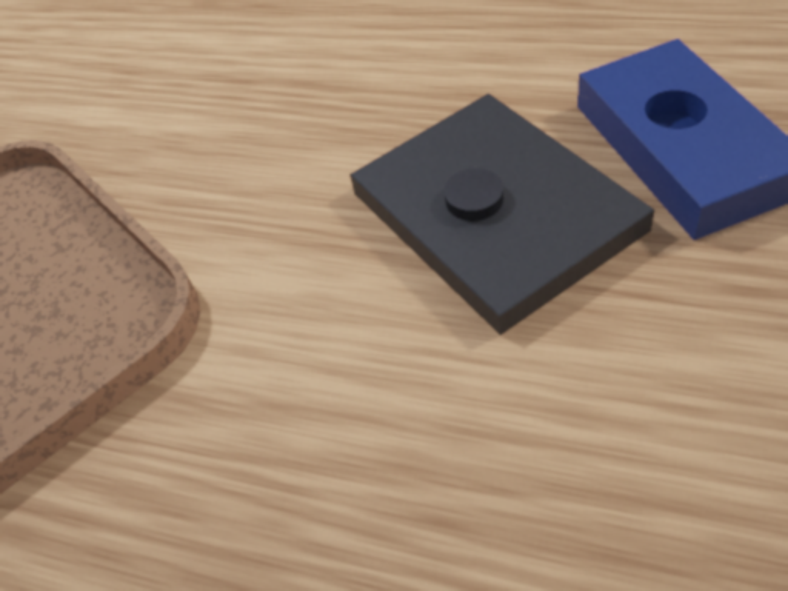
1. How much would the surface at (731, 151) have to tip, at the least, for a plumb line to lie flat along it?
90 deg
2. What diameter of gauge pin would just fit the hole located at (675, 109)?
2.4 centimetres
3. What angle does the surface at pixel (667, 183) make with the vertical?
1 deg
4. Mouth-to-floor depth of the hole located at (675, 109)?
1.2 centimetres
